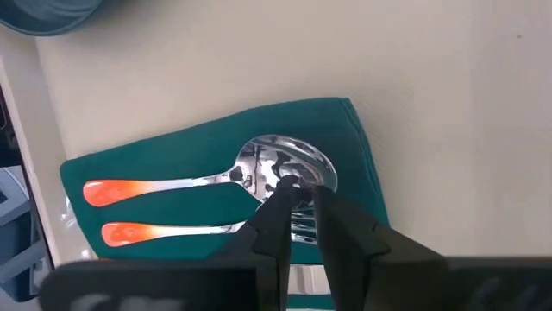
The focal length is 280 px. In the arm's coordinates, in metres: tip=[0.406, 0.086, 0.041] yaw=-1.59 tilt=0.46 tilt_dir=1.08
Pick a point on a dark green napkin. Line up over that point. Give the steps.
Dark green napkin: at (216, 168)
Where the gripper would land: (323, 180)
Error right in the image ≈ -0.067 m
Error up in the image ≈ -0.001 m
Image right, in the arm's axes = (cos(yaw), sin(yaw)) = (cos(-1.59), sin(-1.59)) = (-0.019, -1.000)
Image up, in the arm's axes = (-sin(yaw), cos(yaw)) = (1.000, -0.019)
Move = error right × image right + error up × image up = -0.067 × (-0.019, -1.000) + (-0.001) × (1.000, -0.019) = (0.000, 0.067) m
Goal = tip + move = (0.406, 0.086) + (0.000, 0.067) = (0.406, 0.153) m
Distance to move = √(0.000² + 0.067²) = 0.067 m
Lined up already (within 0.02 m)? 0.067 ≥ 0.02, so no
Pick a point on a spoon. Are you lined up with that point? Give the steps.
Spoon: at (276, 164)
Where the gripper would land: (323, 180)
Error right in the image ≈ -0.024 m
Error up in the image ≈ 0.007 m
Image right, in the arm's axes = (cos(yaw), sin(yaw)) = (cos(-1.59), sin(-1.59)) = (-0.019, -1.000)
Image up, in the arm's axes = (-sin(yaw), cos(yaw)) = (1.000, -0.019)
Move = error right × image right + error up × image up = -0.024 × (-0.019, -1.000) + 0.007 × (1.000, -0.019) = (0.007, 0.024) m
Goal = tip + move = (0.406, 0.086) + (0.007, 0.024) = (0.413, 0.110) m
Distance to move = √(0.007² + 0.024²) = 0.025 m
Lined up (within 0.02 m)? 0.025 ≥ 0.02, so no
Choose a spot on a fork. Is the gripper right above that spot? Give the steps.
Fork: at (185, 231)
Where the gripper would land: (323, 180)
Error right in the image ≈ -0.097 m
Error up in the image ≈ -0.049 m
Image right, in the arm's axes = (cos(yaw), sin(yaw)) = (cos(-1.59), sin(-1.59)) = (-0.019, -1.000)
Image up, in the arm's axes = (-sin(yaw), cos(yaw)) = (1.000, -0.019)
Move = error right × image right + error up × image up = -0.097 × (-0.019, -1.000) + (-0.049) × (1.000, -0.019) = (-0.047, 0.098) m
Goal = tip + move = (0.406, 0.086) + (-0.047, 0.098) = (0.359, 0.184) m
Distance to move = √((-0.047)² + 0.098²) = 0.109 m
Lined up (within 0.02 m)? 0.109 ≥ 0.02, so no
